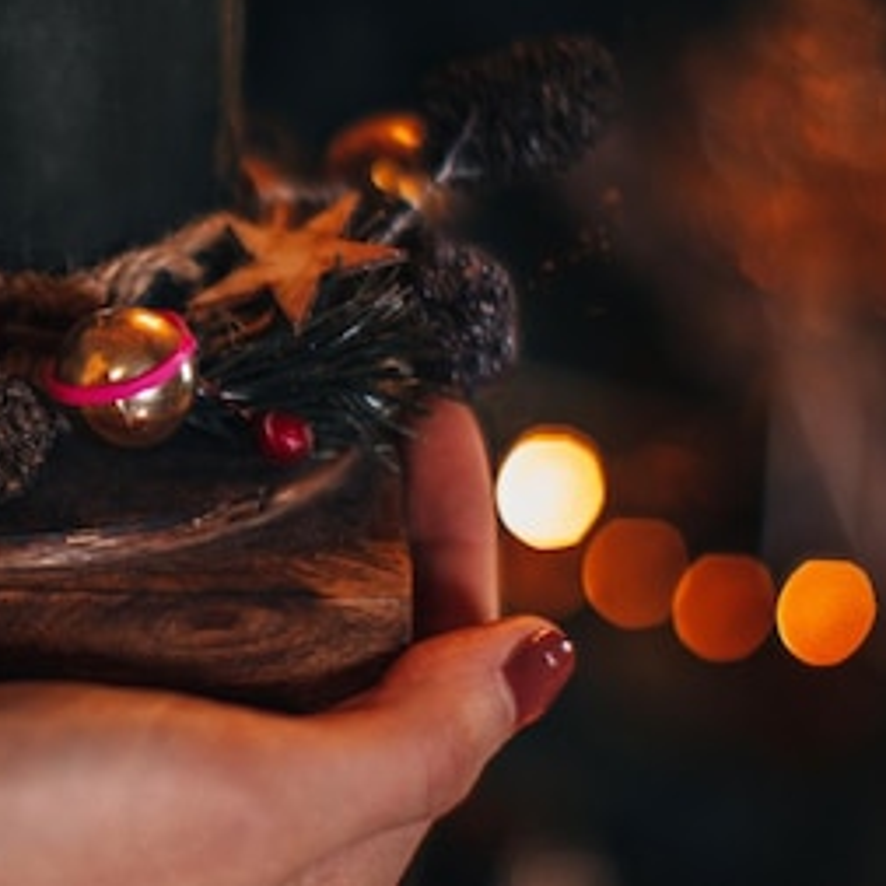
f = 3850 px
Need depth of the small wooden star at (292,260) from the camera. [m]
0.555 m or so.

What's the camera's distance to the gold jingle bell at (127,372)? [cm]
Estimated at 52.5 cm.

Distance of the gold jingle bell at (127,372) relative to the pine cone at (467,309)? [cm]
Just about 5.4 cm.

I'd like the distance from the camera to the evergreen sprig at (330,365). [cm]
It's 53.9 cm away.

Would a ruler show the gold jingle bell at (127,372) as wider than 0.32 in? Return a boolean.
True

